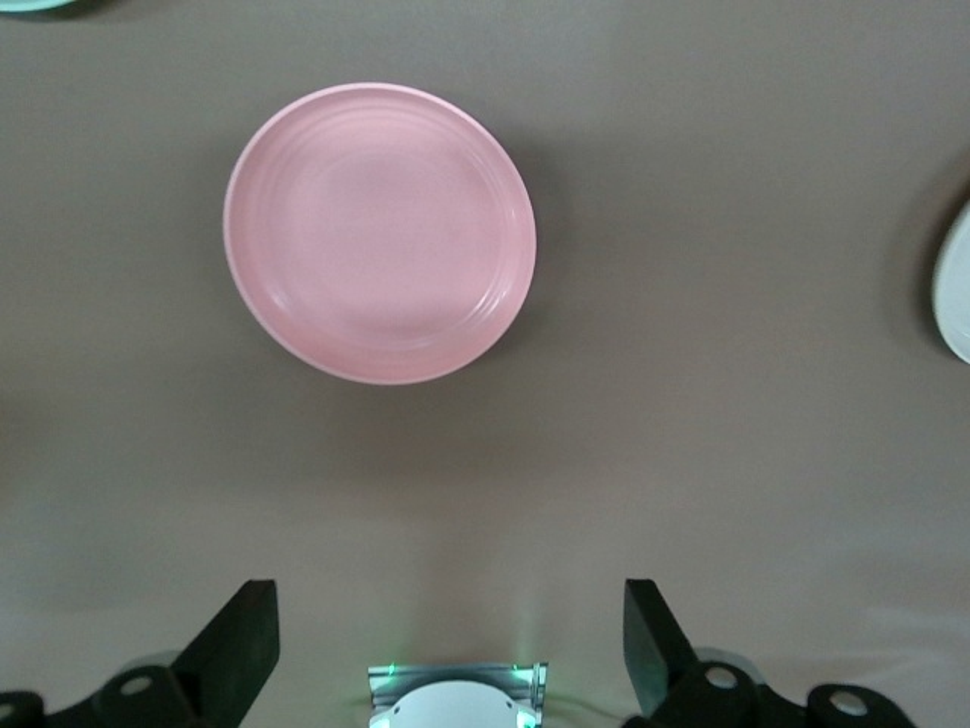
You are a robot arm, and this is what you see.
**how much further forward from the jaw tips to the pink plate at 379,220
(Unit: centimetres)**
24.0 cm

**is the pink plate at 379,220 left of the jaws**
yes

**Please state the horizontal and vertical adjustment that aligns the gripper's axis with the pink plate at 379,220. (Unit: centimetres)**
left: 6.3 cm and up: 14.2 cm

